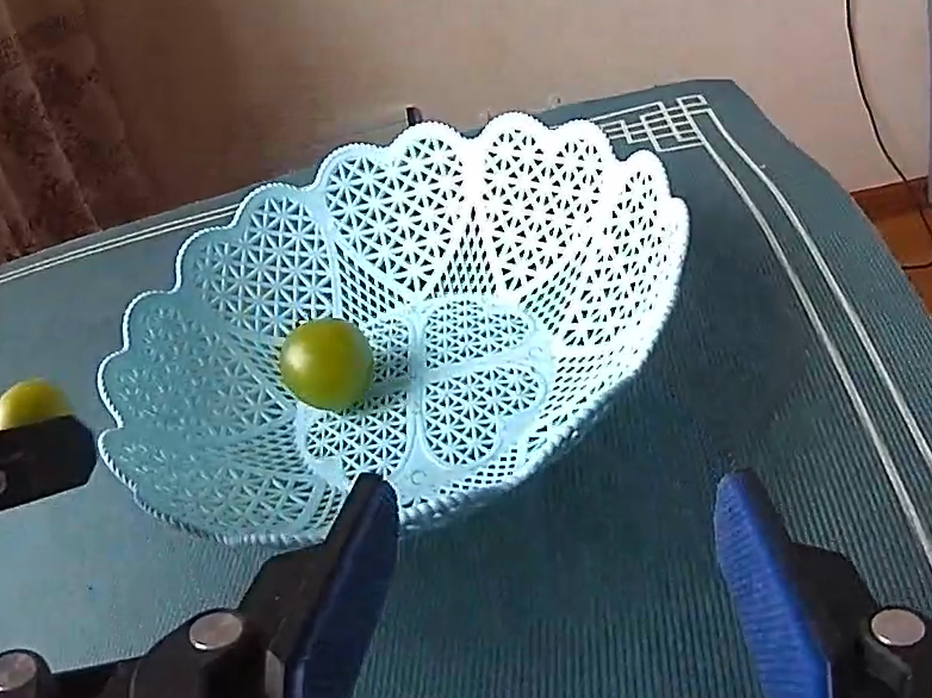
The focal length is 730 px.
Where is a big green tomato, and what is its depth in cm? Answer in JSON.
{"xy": [328, 354], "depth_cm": 25.8}
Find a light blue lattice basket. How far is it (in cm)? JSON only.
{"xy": [507, 268], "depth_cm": 31.2}
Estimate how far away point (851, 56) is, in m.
1.451
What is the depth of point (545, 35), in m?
1.365
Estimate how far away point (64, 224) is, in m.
1.005
